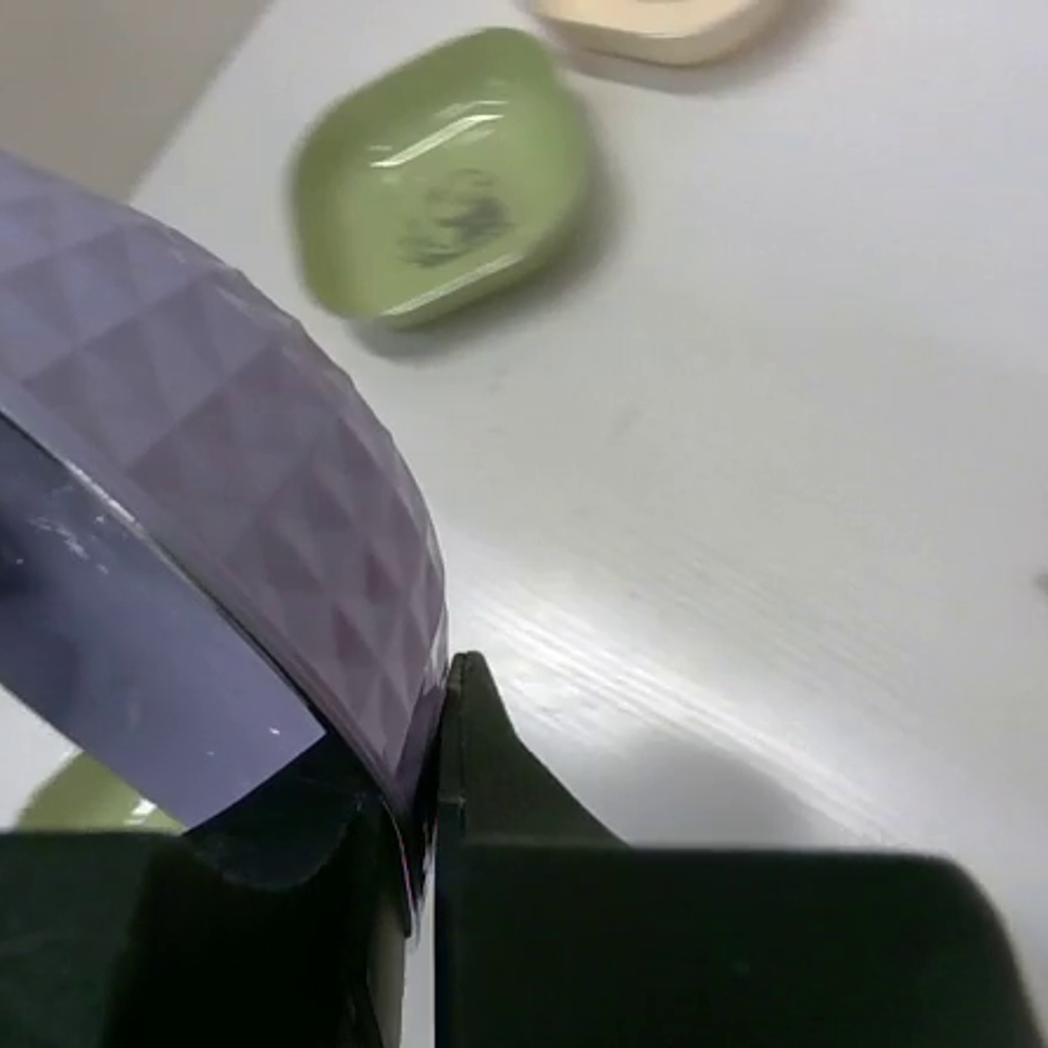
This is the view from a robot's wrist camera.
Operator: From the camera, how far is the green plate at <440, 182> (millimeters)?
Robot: Depth: 460 millimeters.
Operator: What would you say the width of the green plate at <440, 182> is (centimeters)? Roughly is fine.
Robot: I'd say 15 centimeters.
